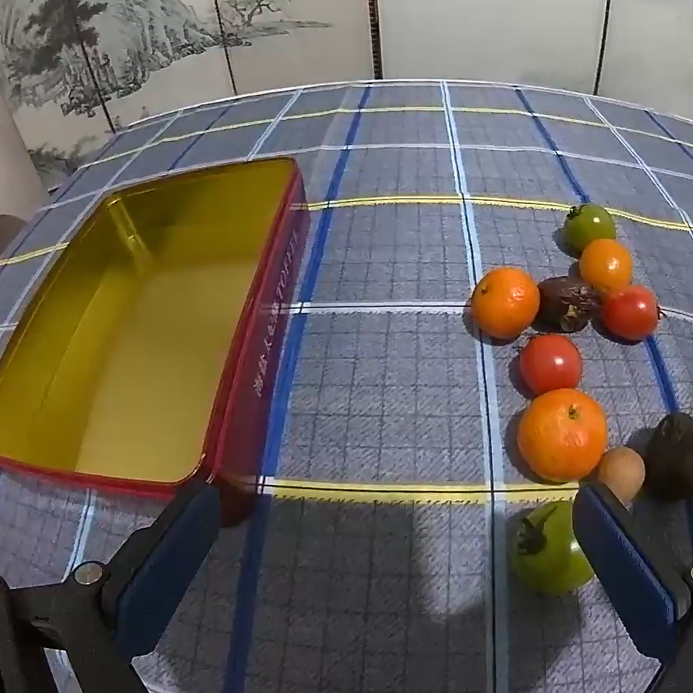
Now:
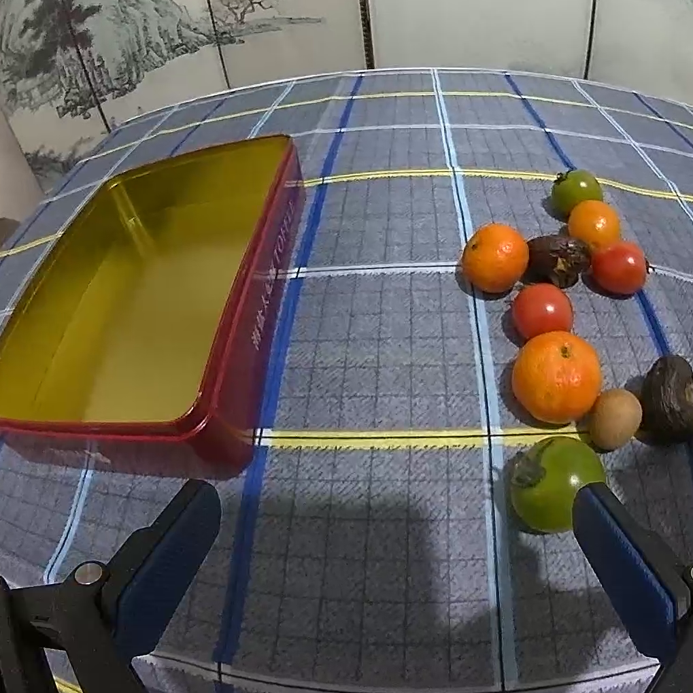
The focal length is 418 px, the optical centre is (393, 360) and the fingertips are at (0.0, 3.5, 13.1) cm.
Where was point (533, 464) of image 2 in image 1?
[535, 532]
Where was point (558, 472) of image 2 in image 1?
[559, 541]
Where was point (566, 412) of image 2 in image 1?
[570, 473]
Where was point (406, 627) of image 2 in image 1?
[405, 677]
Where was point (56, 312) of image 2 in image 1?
[55, 329]
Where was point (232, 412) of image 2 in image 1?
[235, 460]
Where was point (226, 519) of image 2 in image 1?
[230, 564]
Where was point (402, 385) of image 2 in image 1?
[406, 437]
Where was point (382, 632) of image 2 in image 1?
[382, 681]
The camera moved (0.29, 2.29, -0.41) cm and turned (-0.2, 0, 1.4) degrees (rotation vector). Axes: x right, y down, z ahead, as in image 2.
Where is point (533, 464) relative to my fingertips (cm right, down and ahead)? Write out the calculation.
In image 1: (535, 532)
Lens distortion: too large to triangulate
Depth ≈ 14.0 cm
Right of the camera ≈ 5.0 cm
Down from the camera ≈ 3.7 cm
From the fingertips = (right, down, depth) − fingertips = (5.0, 3.7, 14.0) − (0.0, 3.5, 13.1) = (5.0, 0.2, 0.9) cm
Would closing now pinch that exact spot? maybe
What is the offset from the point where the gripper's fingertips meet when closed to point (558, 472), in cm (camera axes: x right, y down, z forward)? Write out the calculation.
In image 1: (559, 541)
Lens distortion: too large to triangulate
Depth ≈ 13.4 cm
Right of the camera ≈ 5.7 cm
Down from the camera ≈ 3.9 cm
From the fingertips = (right, down, depth) − fingertips = (5.7, 3.9, 13.4) − (0.0, 3.5, 13.1) = (5.7, 0.4, 0.3) cm
Would closing now pinch that exact spot? no
